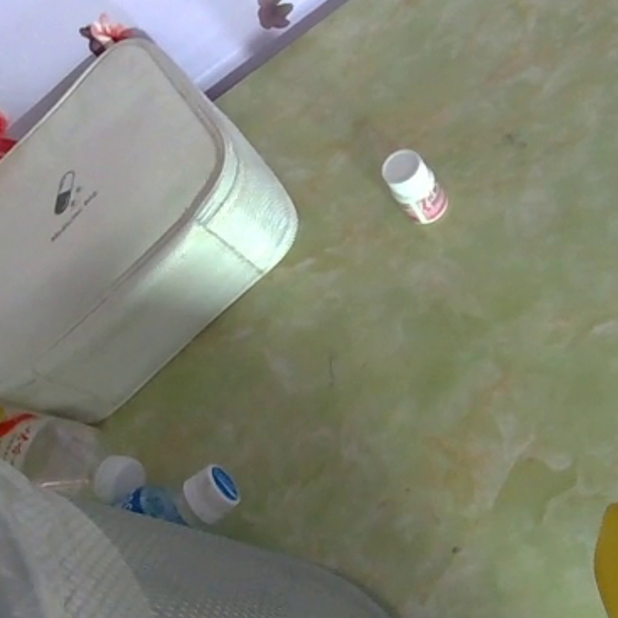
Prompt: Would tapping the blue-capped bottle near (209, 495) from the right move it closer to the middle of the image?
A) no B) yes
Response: A

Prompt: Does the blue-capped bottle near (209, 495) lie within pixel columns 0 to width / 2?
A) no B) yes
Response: B

